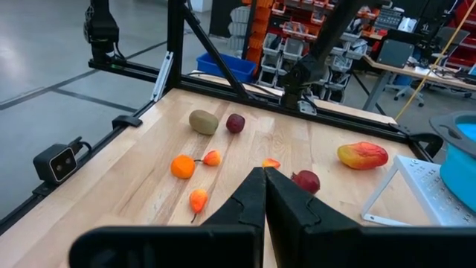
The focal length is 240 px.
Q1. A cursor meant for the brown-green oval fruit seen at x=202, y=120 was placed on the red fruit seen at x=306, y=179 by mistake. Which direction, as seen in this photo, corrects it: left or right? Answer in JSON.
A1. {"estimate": "left"}

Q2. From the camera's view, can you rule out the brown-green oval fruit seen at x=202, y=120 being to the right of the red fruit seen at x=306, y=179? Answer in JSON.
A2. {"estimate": "yes"}

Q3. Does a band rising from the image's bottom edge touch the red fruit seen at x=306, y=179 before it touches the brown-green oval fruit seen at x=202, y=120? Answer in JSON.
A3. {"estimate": "yes"}

